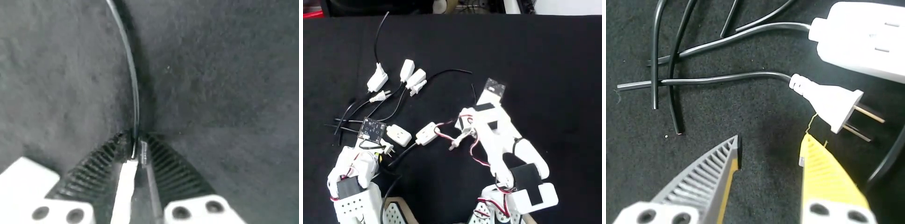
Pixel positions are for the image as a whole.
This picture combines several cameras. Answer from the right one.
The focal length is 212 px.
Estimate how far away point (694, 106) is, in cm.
15.7
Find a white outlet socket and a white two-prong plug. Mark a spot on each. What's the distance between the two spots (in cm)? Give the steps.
White outlet socket: pixel (867, 37), depth ≈ 10.2 cm
White two-prong plug: pixel (830, 102), depth ≈ 11.2 cm
Difference across the image ≈ 3.4 cm
Depth difference = 11.2 - 10.2 = 1.0 cm
Total distance = √(difference across the image² + depth difference²) = √(3.4² + 1.0²) = 3.5 cm
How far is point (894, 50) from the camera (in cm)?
9.7
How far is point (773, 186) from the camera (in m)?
0.14
